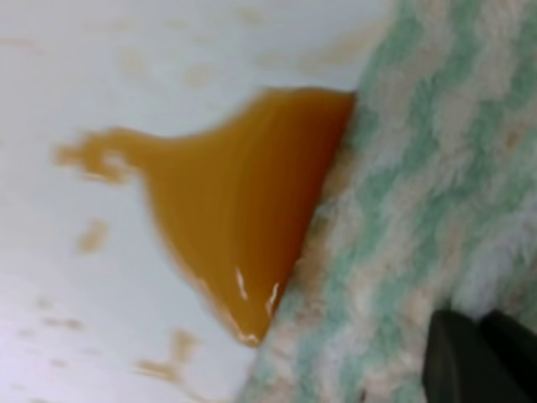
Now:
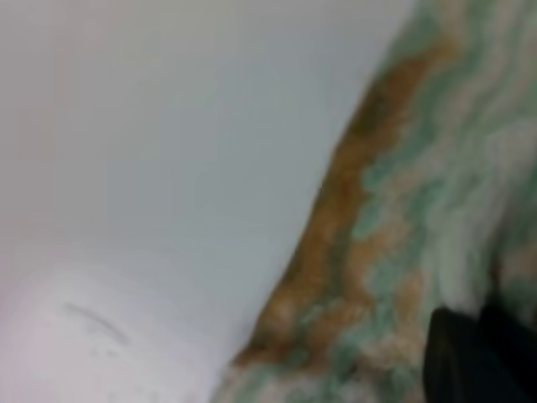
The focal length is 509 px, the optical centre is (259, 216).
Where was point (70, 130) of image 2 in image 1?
out of view
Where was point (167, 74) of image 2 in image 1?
out of view
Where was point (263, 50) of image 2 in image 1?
out of view
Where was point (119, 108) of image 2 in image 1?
out of view
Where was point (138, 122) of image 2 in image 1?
out of view
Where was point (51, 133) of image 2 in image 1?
out of view
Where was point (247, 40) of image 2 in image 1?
out of view
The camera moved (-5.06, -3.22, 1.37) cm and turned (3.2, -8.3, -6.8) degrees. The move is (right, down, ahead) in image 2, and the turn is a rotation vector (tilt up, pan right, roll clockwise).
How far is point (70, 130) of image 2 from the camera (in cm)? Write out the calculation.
Match in image 1: out of view, so can't triangulate
Estimated depth ~ 19.4 cm
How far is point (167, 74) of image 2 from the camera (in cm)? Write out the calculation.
Match in image 1: out of view, so can't triangulate
Estimated depth ~ 18.1 cm
